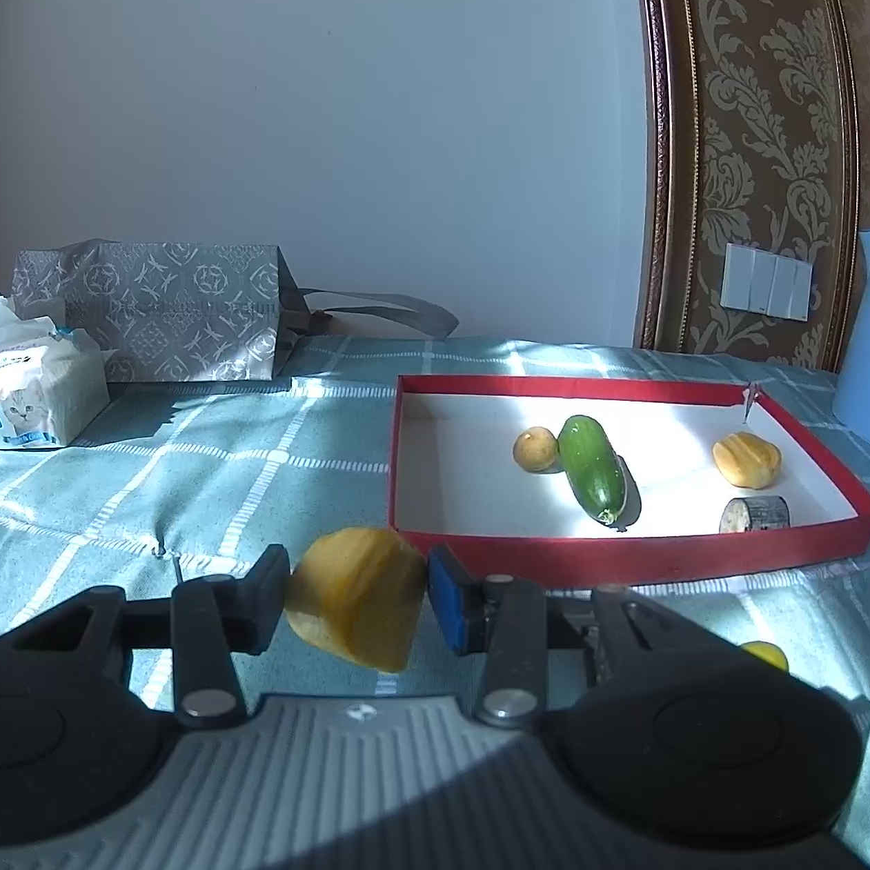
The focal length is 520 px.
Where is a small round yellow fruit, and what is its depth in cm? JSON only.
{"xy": [536, 448], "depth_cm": 29.6}
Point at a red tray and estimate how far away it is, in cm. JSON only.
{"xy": [633, 562], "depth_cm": 20.8}
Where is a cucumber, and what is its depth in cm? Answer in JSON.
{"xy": [592, 467], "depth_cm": 26.2}
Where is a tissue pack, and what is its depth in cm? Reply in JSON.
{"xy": [18, 400], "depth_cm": 32.3}
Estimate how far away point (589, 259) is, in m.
0.641
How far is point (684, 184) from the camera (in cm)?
49.6
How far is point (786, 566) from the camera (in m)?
0.204
